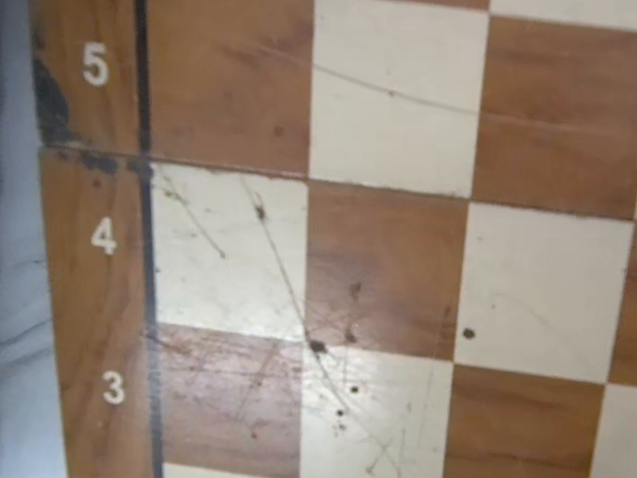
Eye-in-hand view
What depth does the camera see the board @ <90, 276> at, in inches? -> The depth is 4.6in.
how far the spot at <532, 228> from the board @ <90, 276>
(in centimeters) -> It's about 7.4cm.
